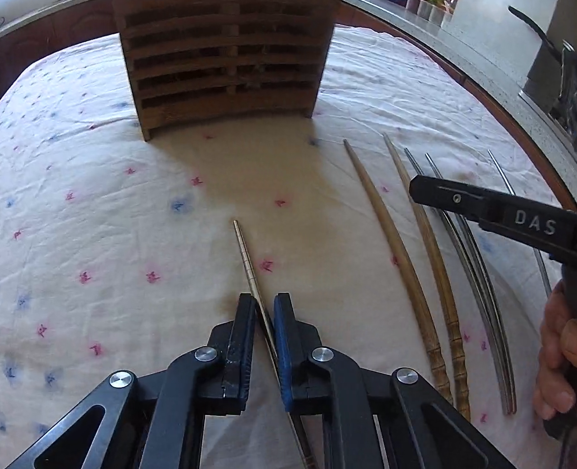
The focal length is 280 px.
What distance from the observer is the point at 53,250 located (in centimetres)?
11.6

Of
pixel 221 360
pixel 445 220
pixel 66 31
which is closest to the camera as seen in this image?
pixel 221 360

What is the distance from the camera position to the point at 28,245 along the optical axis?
112 mm

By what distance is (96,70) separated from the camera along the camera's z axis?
234 millimetres

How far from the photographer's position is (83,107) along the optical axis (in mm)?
188

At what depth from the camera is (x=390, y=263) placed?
0.504ft

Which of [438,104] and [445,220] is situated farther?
[438,104]

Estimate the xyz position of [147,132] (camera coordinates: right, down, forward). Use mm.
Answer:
(-100, -74, 172)

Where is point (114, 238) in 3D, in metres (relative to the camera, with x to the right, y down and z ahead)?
(-0.094, 0.002, 0.129)

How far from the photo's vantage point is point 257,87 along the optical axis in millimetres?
181

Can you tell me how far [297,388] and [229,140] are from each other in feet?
0.545

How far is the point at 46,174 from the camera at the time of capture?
0.466ft

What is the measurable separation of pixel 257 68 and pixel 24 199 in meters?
0.192

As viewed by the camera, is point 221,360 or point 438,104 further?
point 438,104

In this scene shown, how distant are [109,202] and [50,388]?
0.369 ft

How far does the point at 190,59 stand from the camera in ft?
0.468

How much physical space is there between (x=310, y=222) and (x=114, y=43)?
0.407 meters

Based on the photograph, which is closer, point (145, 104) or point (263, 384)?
point (263, 384)

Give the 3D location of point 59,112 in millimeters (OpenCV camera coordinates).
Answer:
(-219, -121, 182)

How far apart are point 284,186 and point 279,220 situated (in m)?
0.026

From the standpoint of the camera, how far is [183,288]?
124mm

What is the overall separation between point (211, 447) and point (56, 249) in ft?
0.435

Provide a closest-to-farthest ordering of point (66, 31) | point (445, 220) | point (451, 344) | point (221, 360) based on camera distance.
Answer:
point (221, 360) < point (451, 344) < point (445, 220) < point (66, 31)
